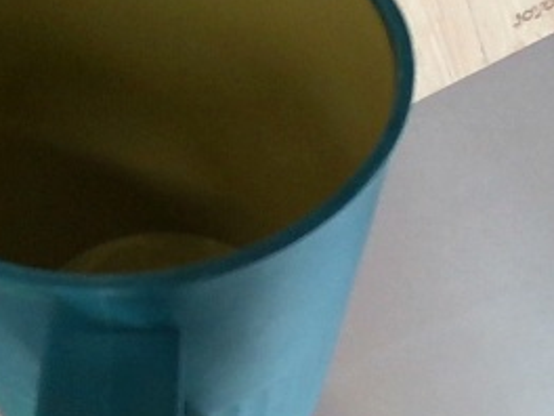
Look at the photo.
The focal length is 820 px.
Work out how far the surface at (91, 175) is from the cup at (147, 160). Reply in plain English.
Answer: Close to 0.013 meters.
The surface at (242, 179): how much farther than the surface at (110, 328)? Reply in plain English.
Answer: It's 0.073 meters farther away.
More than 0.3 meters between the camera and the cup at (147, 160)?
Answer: no
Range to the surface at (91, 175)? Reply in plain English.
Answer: It's 0.172 meters away.
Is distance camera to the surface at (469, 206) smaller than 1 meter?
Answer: yes
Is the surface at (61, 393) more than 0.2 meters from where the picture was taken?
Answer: no
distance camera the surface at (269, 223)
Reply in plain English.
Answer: Around 0.173 meters.
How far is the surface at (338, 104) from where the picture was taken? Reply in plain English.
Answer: It's roughly 0.137 meters from the lens.
